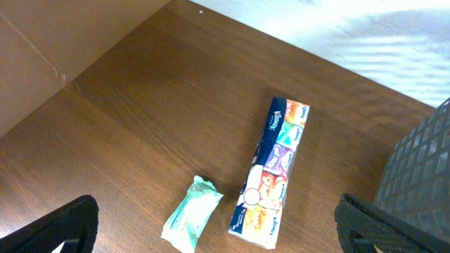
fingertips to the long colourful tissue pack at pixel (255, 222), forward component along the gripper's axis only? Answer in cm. about 17.9 cm
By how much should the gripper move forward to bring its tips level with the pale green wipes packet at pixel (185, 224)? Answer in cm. about 19.3 cm
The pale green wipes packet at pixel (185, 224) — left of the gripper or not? yes
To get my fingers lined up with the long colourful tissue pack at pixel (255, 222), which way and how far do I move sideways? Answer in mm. right 46 mm
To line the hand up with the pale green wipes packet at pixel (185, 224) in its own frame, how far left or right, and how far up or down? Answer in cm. left 6.6 cm / down 23.4 cm
